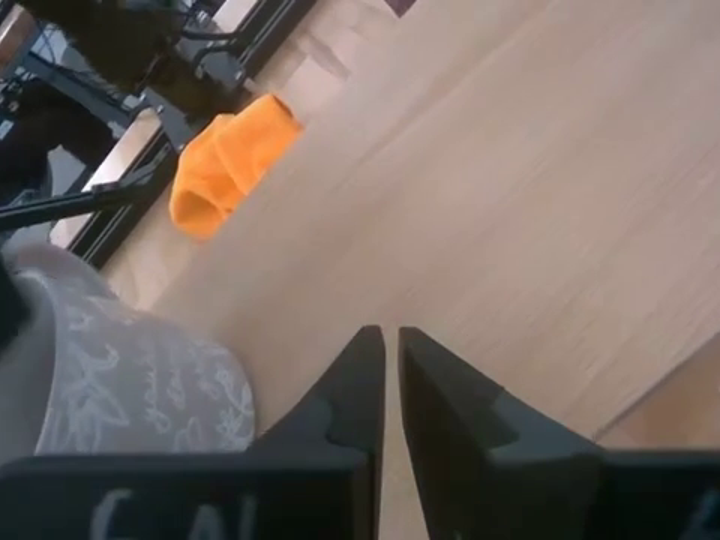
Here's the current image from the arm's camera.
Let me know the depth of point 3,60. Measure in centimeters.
I'd estimate 139.0 centimeters.
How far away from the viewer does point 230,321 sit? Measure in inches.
The depth is 9.5 inches.
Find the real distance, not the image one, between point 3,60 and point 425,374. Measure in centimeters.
180.2 centimeters
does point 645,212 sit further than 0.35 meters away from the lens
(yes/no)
No
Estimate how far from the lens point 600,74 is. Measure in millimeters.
It's roughly 169 millimeters from the lens.
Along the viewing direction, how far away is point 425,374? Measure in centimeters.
Estimated at 7.8 centimeters.
